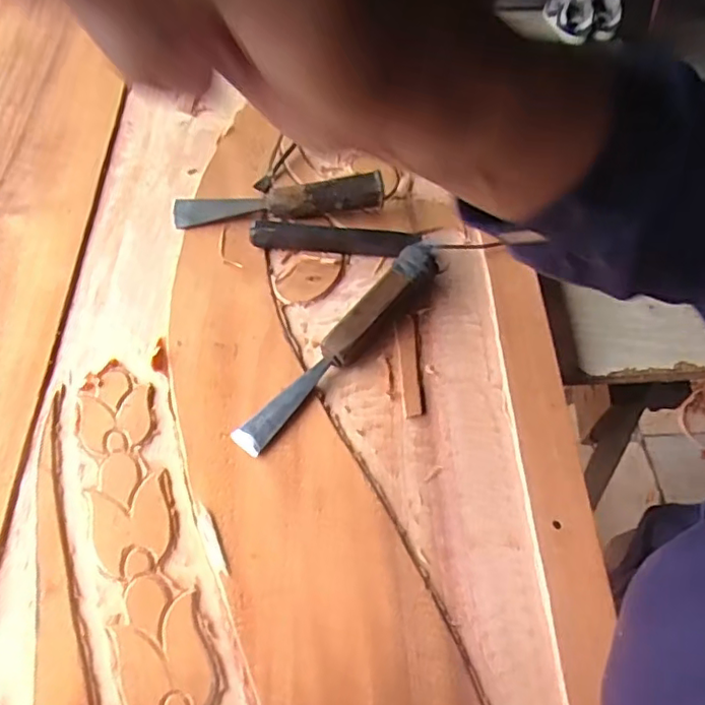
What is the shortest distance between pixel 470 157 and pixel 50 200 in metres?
0.489

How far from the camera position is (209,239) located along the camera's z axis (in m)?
0.541

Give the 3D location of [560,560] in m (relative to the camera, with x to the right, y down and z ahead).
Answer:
(0.142, 0.142, 0.418)

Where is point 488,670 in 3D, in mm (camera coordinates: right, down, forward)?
(85, 200, 383)

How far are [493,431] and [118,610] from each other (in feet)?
0.958

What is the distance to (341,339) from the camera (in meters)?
0.477

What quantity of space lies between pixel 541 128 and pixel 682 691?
27.1 centimetres

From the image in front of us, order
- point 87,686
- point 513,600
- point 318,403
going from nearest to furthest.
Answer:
point 87,686 → point 513,600 → point 318,403

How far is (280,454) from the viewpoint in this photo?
0.443m

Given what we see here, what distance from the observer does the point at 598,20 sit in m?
1.961

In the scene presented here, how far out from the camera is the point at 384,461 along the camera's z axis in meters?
0.450

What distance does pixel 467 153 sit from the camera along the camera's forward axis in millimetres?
186

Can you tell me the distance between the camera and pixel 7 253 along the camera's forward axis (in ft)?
1.707

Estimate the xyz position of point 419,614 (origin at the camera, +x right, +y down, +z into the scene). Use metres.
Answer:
(0.043, 0.170, 0.395)

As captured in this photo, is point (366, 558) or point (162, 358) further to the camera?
point (162, 358)

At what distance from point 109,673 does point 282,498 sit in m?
0.149

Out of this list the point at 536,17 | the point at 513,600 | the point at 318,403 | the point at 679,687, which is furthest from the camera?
the point at 536,17

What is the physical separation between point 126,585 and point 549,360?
0.367m

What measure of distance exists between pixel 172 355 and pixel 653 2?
2576 millimetres

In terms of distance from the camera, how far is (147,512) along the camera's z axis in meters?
0.417

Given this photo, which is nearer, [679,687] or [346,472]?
[679,687]

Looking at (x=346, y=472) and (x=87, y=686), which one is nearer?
(x=87, y=686)

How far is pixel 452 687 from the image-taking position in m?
0.373
